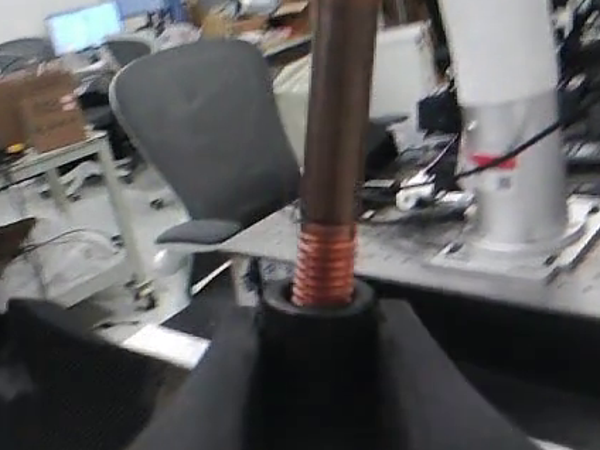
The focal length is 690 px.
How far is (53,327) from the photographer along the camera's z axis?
0.197 meters

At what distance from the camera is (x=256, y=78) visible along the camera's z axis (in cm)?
140.3

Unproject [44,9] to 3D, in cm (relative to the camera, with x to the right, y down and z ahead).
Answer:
(-130.2, -110.2, 350.8)

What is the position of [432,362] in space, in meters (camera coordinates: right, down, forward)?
(0.017, 0.018, 0.092)

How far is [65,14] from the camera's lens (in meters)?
3.535

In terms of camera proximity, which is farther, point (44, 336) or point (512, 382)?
point (512, 382)

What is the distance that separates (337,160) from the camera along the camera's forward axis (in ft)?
0.326

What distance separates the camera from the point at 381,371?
9.7 cm

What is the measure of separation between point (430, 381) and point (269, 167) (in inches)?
53.38

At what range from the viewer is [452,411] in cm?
8.1

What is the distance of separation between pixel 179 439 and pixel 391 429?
0.026 m

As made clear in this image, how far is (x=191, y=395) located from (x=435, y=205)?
59.5 centimetres

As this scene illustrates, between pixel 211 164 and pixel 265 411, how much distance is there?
4.268 ft

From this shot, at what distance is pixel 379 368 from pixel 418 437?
0.68 inches

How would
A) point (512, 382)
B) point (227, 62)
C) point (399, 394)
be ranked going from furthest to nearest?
point (227, 62) → point (512, 382) → point (399, 394)

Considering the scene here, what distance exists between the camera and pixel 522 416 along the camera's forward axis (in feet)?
1.470

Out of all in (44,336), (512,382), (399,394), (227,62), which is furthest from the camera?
(227,62)

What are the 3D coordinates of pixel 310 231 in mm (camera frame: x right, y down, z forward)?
(2, 1, 103)

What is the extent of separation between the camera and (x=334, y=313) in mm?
100

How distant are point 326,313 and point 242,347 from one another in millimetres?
14

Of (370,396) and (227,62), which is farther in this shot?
(227,62)

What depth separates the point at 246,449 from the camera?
86 mm

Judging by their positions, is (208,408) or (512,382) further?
(512,382)
